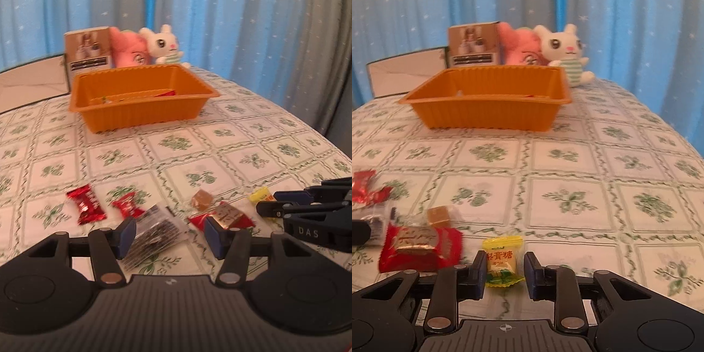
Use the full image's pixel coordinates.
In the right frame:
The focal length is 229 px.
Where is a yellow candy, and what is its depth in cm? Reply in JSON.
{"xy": [502, 260], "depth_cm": 13.9}
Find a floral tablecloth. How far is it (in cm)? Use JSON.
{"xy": [567, 174], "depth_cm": 25.9}
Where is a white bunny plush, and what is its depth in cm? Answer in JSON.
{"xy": [567, 53], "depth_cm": 46.9}
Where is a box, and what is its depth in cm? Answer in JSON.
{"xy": [473, 44], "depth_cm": 49.9}
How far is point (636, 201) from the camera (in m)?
0.220
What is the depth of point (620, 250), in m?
0.179
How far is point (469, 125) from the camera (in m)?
0.353
